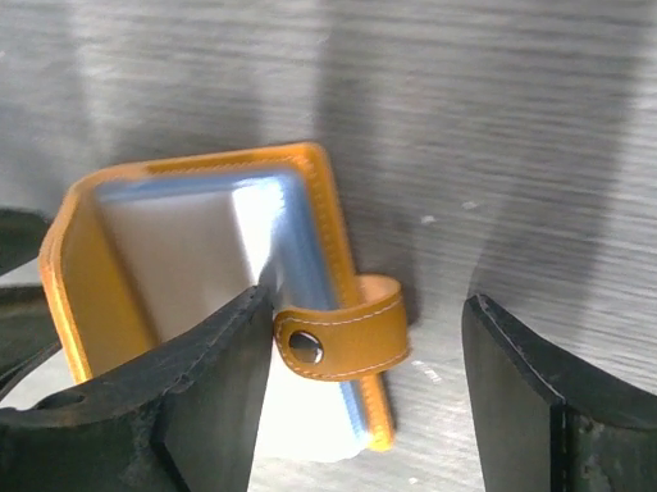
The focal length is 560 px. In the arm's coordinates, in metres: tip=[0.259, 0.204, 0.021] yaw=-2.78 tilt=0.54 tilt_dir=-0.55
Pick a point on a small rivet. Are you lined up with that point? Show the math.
Small rivet: at (305, 346)
Going straight down, the gripper lands at: (367, 305)
Gap right in the image ~ -0.013 m
Gap up in the image ~ -0.008 m
Image right, in the arm's axes = (cos(yaw), sin(yaw)) = (cos(-2.78), sin(-2.78)) = (-0.935, -0.354)
Image up, in the arm's axes = (-sin(yaw), cos(yaw)) = (0.354, -0.935)
Move = gap right * image right + gap up * image up = -0.013 * (-0.935, -0.354) + (-0.008) * (0.354, -0.935) = (0.009, 0.012) m
Goal = tip + move = (0.259, 0.204) + (0.009, 0.012) = (0.268, 0.216) m
Length of the move = sqrt(0.009**2 + 0.012**2) = 0.015 m
Lined up (within 0.02 m)? 0.015 < 0.02, so yes
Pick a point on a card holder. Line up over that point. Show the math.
Card holder: at (181, 228)
Going straight down, the gripper lands at: (367, 305)
Gap right in the image ~ -0.050 m
Gap up in the image ~ 0.019 m
Image right, in the arm's axes = (cos(yaw), sin(yaw)) = (cos(-2.78), sin(-2.78)) = (-0.935, -0.354)
Image up, in the arm's axes = (-sin(yaw), cos(yaw)) = (0.354, -0.935)
Move = gap right * image right + gap up * image up = -0.050 * (-0.935, -0.354) + 0.019 * (0.354, -0.935) = (0.053, 0.000) m
Goal = tip + move = (0.259, 0.204) + (0.053, 0.000) = (0.312, 0.204) m
Length of the move = sqrt(0.053**2 + 0.000**2) = 0.053 m
Lined up before the move (within 0.02 m)? 0.053 >= 0.02, so no
